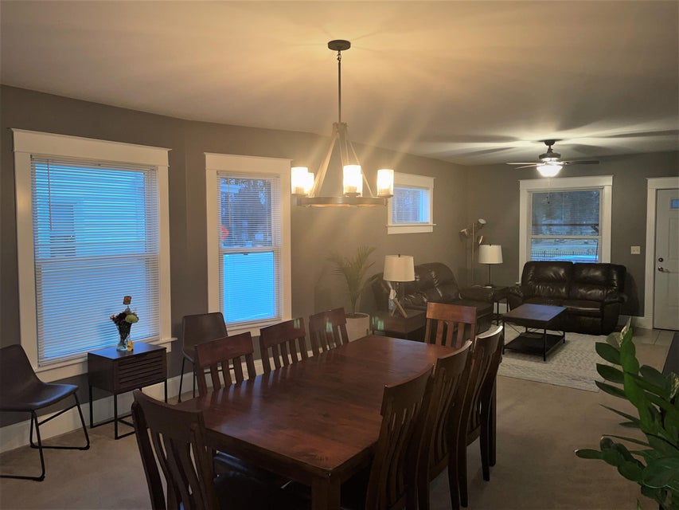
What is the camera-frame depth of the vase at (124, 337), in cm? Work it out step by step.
Edges: (124, 322), (122, 350)
Actual span across the line of sight: about 22.6 cm
Span in pixels = sqrt((124 - 122)^2 + (350 - 322)^2) = 28 px
Focal length: about 510 px
Depth = focal length * actual span / span in pixels = 510 * 22.6 / 28 = 411.6 cm
